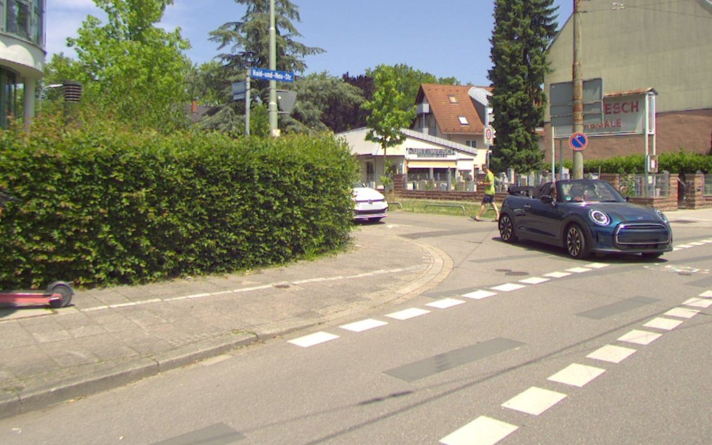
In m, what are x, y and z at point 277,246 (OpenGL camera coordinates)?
(-1.22, -0.35, -9.35)

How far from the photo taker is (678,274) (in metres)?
9.21

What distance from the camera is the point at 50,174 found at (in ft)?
23.0

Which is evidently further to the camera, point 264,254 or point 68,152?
point 264,254

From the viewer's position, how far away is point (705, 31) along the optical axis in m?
34.8

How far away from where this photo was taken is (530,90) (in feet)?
140

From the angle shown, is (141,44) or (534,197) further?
(141,44)

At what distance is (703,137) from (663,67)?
188 inches

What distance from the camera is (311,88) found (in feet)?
245

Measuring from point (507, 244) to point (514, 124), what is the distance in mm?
32684

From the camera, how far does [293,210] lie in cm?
964

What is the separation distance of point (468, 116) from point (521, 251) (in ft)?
190

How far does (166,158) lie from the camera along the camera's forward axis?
7800 millimetres

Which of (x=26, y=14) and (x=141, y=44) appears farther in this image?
(x=141, y=44)

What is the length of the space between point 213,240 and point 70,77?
1232 cm

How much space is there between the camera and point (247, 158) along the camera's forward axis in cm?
856

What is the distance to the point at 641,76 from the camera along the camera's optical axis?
125 feet

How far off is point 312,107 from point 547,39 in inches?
1297

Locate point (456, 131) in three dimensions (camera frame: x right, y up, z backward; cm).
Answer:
(1091, 956, -6525)

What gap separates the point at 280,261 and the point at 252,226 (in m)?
0.88

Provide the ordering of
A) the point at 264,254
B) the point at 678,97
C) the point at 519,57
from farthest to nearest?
the point at 519,57 → the point at 678,97 → the point at 264,254

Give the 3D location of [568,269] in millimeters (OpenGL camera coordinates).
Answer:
(3231, -668, -9421)

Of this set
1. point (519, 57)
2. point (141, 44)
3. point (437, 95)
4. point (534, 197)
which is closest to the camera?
point (534, 197)
